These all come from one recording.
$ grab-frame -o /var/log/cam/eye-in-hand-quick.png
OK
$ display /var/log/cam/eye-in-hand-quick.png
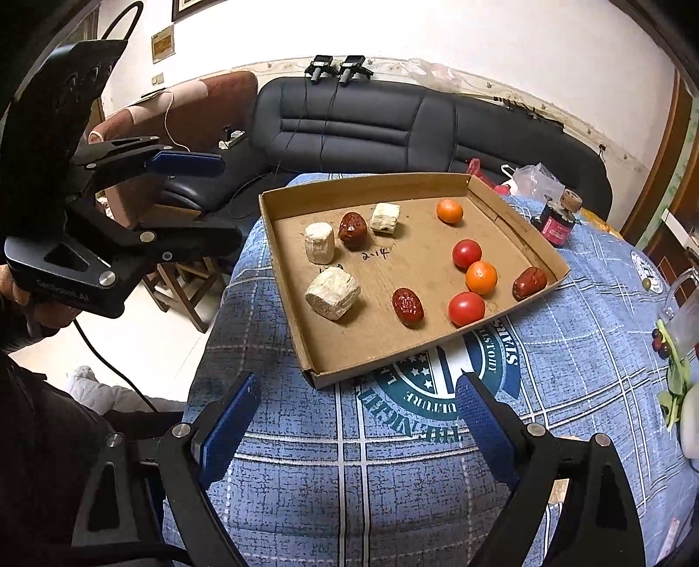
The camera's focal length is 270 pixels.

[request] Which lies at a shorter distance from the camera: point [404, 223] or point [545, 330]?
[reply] point [545, 330]
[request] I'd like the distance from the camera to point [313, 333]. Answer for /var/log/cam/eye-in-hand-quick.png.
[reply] 203 millimetres
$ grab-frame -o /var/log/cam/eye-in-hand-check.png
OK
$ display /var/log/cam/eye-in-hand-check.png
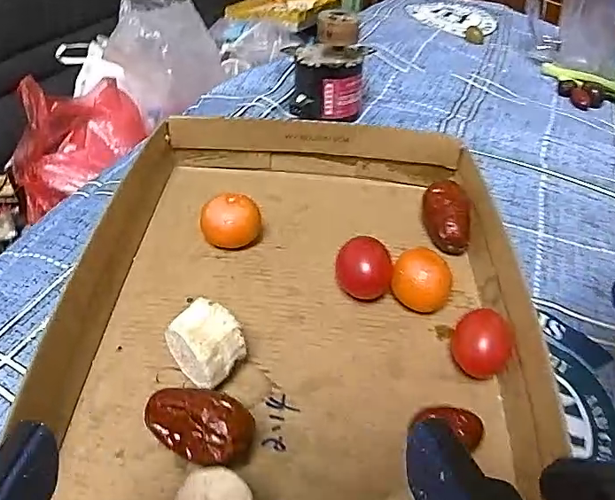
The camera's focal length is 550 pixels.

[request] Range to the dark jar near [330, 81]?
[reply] 417 millimetres
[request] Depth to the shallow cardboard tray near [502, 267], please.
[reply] 273 millimetres
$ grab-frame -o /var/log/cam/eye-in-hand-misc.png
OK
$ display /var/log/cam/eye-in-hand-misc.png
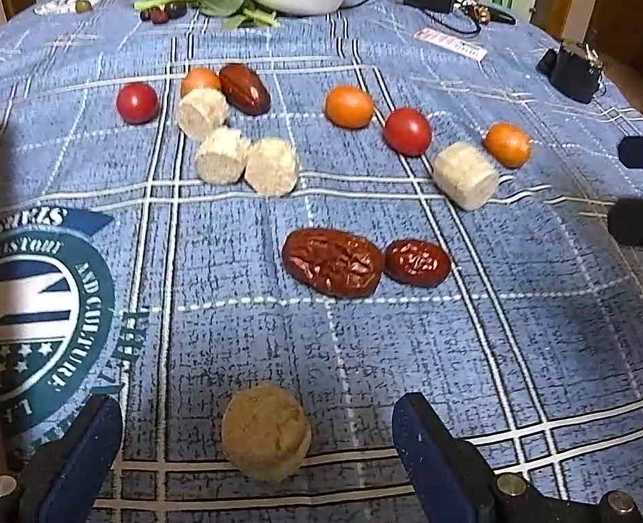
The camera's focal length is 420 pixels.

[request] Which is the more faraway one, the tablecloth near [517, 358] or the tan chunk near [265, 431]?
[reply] the tablecloth
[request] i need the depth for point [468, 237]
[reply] 224 millimetres
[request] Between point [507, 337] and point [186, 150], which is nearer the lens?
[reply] point [507, 337]
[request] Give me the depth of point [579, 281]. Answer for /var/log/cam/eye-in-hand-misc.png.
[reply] 211 millimetres
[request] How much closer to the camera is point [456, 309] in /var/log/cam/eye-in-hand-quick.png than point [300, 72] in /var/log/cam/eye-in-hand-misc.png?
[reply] 118 millimetres
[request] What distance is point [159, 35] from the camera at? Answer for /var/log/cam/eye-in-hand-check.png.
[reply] 764 millimetres
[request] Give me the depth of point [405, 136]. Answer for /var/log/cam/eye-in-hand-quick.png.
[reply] 965 millimetres
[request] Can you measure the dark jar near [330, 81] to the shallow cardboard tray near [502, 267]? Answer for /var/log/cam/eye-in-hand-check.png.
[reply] 217 millimetres
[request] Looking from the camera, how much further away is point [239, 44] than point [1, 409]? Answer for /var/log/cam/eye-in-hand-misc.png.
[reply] 224 millimetres
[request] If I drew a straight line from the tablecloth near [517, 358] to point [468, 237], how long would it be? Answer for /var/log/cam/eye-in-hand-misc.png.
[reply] 75 millimetres
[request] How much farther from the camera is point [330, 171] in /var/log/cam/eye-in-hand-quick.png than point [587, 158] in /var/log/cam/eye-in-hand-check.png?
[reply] 703 millimetres
